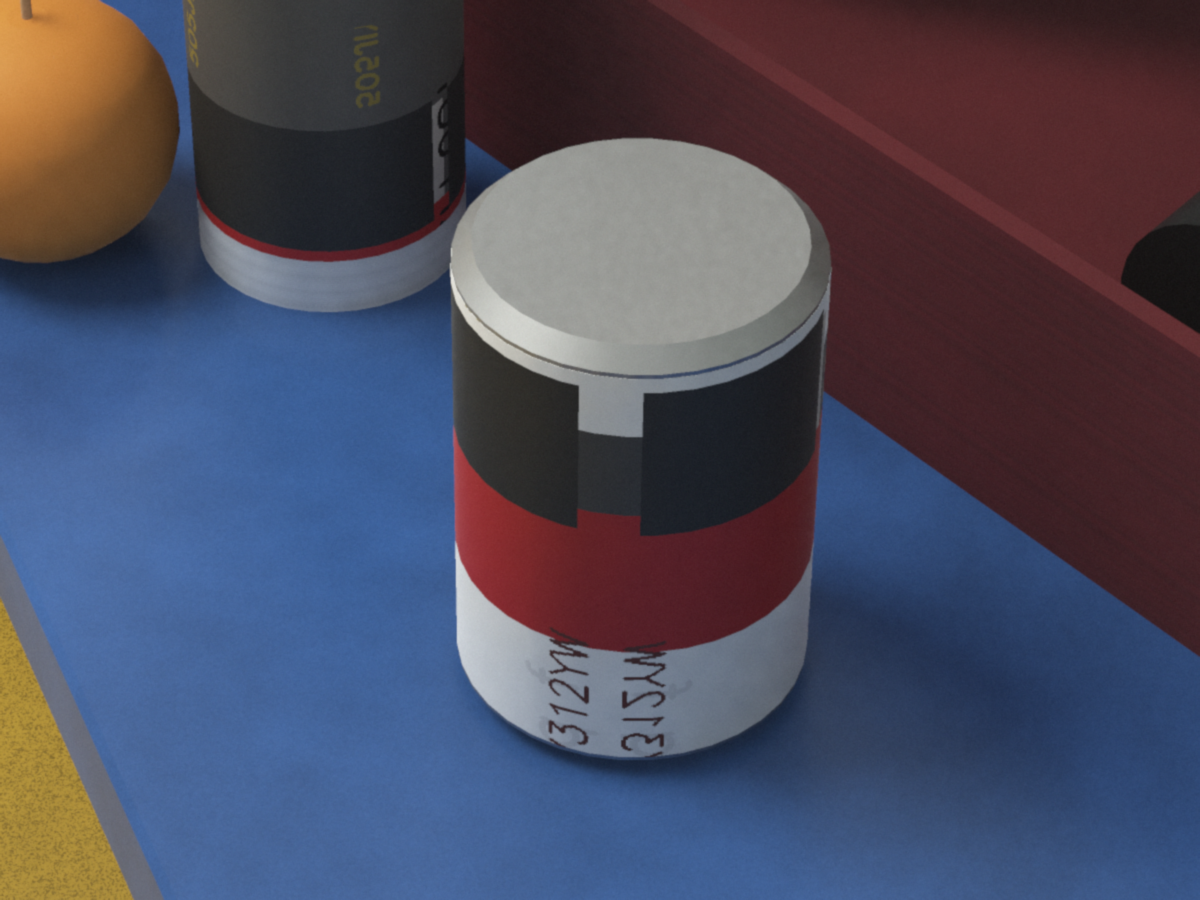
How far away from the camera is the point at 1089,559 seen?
0.817 m

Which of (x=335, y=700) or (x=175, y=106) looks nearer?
(x=335, y=700)

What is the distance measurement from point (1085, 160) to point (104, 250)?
0.794 ft

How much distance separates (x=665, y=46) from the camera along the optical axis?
0.858 metres

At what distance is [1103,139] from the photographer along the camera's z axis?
0.940m

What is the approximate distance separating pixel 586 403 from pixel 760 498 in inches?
1.81

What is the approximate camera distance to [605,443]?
2.351ft

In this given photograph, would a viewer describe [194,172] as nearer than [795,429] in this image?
No

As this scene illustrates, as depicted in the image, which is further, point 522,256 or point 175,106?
point 175,106

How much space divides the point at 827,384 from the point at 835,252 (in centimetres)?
3.8

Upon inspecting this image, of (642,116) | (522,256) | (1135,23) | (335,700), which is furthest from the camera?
(1135,23)

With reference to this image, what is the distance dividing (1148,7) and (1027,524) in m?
0.210

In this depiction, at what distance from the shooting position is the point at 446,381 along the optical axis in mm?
869

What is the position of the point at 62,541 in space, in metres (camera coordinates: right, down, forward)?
(-0.118, 0.020, 0.826)

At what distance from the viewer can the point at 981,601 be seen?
2.673 ft

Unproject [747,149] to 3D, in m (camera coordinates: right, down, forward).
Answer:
(0.033, -0.068, 0.850)

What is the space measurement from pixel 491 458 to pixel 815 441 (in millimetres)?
66

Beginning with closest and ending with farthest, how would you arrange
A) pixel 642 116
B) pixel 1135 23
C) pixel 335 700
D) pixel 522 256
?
1. pixel 522 256
2. pixel 335 700
3. pixel 642 116
4. pixel 1135 23

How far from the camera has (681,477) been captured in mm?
722

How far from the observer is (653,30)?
859mm

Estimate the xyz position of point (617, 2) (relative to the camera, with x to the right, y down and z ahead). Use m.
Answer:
(0.004, -0.103, 0.865)

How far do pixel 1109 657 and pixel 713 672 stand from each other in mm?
95

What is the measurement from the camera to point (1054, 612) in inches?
31.98
